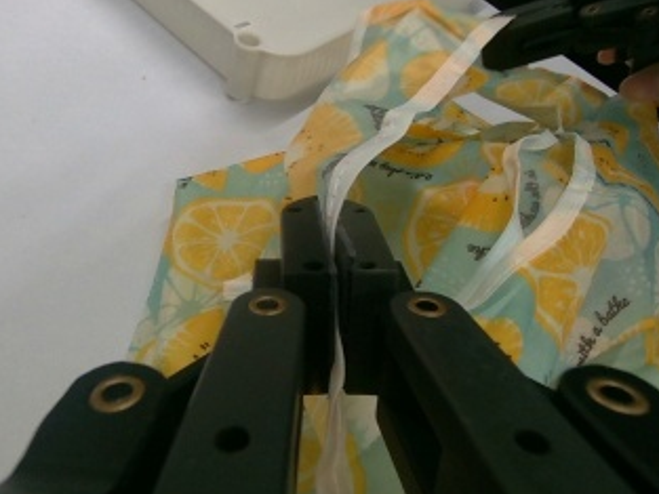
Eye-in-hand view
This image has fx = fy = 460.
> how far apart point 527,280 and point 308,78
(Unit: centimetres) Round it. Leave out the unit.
19
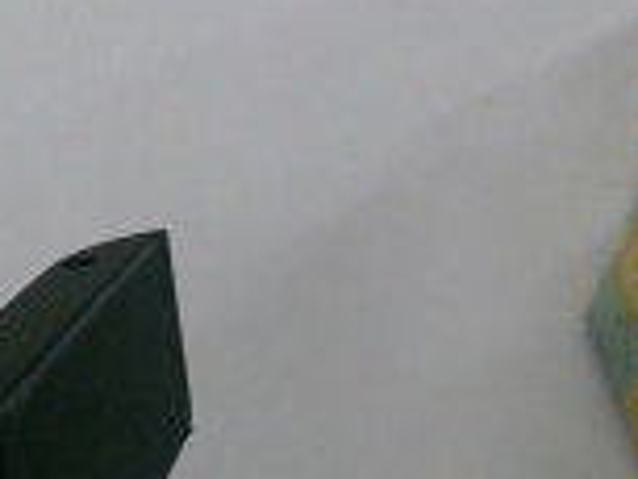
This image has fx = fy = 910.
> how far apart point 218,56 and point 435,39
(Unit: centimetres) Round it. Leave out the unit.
7
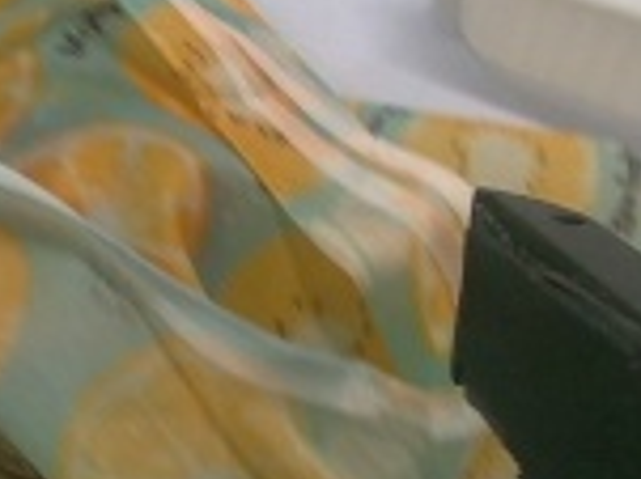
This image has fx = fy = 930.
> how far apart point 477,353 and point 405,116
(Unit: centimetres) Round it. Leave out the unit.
16
